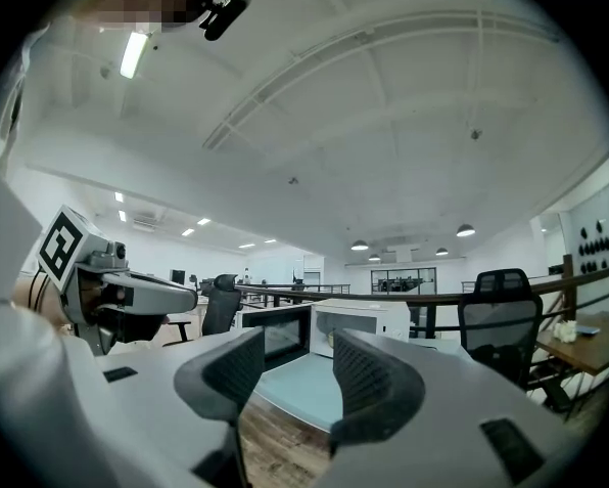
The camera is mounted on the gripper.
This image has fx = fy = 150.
[request] If I'm looking through this camera, how far away is the surface at column 275, row 107? No need to be exact.
[reply] 1.9m.
[request] Which of the surface at column 307, row 148 and the surface at column 397, row 320 is at the front, depth-wise?
[reply] The surface at column 397, row 320.
[request] What distance separates the surface at column 173, row 163 from the camera? No need to be exact.
[reply] 1.9m.
[request] What's the camera's distance to the surface at column 353, row 202? No need to be exact.
[reply] 4.2m.
[request] Say the depth of the surface at column 281, row 311. No need to be exact.
[reply] 0.5m.
